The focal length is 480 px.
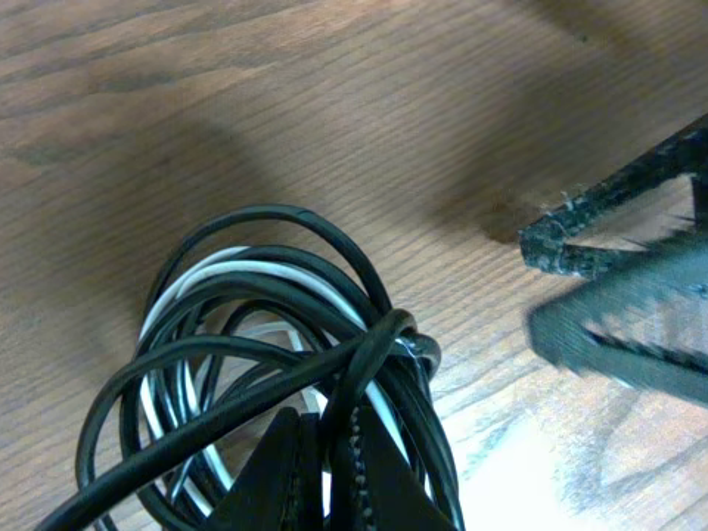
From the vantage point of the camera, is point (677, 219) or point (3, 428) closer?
point (3, 428)

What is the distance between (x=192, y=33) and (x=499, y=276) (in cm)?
16.6

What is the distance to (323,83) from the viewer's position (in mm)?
204

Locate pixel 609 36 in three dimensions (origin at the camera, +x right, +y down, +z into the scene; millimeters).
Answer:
(122, -110, 234)

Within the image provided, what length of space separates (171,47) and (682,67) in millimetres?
239

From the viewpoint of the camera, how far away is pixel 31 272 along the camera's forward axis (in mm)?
175

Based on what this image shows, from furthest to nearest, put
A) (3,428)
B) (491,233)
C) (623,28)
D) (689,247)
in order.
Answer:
(623,28) > (491,233) > (3,428) > (689,247)

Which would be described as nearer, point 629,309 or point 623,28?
point 629,309

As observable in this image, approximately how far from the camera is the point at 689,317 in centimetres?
12.3

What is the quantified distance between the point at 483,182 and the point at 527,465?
124mm

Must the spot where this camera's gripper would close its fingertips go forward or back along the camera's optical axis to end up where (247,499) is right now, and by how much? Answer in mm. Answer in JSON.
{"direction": "back", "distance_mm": 34}

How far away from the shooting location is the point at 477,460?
20.4 centimetres

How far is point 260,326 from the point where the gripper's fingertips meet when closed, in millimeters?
99

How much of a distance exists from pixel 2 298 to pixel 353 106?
0.158 m

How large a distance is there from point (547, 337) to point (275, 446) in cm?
8.7

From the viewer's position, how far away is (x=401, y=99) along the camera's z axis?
0.211 m

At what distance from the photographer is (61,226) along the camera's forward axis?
0.179 meters

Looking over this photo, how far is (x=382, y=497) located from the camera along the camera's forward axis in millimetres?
63

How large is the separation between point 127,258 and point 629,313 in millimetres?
169

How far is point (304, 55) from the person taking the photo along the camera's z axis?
0.203 meters

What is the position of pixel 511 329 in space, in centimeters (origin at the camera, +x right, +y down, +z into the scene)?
(6.8, 2.8, 21.2)

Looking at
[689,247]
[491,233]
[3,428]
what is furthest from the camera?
[491,233]

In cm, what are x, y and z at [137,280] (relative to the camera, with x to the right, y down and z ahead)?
(-8.5, 0.6, 18.3)

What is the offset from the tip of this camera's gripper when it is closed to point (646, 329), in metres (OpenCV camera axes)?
(0.081, -0.017, 0.031)

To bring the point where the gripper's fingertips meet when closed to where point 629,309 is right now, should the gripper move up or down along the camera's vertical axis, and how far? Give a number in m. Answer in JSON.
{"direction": "up", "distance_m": 0.023}

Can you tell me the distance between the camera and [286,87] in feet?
0.659
